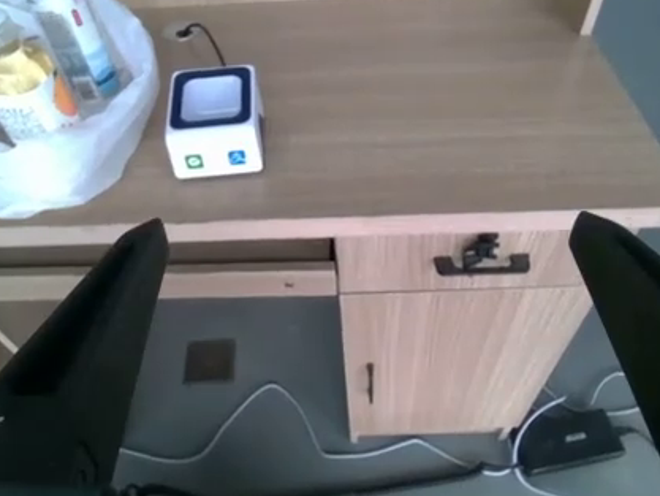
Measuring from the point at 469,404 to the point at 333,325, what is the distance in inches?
14.91

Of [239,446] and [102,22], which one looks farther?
[239,446]

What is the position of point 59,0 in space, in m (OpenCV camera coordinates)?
(-0.272, -0.248, 0.519)

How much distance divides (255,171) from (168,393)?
0.748 metres

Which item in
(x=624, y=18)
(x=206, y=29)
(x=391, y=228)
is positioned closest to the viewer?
(x=391, y=228)

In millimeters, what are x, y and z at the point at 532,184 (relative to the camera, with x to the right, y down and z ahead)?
(211, -66, 541)

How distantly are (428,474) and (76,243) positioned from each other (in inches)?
32.48

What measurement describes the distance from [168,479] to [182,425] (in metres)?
0.109

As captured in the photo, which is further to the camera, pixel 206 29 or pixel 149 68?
pixel 206 29

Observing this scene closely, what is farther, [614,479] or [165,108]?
[614,479]

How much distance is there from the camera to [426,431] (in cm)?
106.5

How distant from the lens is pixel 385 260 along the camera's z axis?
592mm

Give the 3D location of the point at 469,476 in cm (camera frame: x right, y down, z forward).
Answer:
(28.4, 46.5, 104.4)

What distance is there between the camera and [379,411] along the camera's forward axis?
0.960 meters

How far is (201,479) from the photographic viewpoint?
1.021 m

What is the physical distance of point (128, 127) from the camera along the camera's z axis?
0.553m

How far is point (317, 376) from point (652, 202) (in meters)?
0.785

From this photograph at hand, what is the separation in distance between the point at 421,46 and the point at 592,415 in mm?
864

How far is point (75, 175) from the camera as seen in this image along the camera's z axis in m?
0.504

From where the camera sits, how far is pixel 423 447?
1.068 metres

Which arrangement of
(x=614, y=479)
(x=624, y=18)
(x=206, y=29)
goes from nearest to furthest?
(x=206, y=29) < (x=614, y=479) < (x=624, y=18)

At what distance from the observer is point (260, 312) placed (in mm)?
1236

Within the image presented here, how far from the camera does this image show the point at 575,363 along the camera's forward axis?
3.974ft
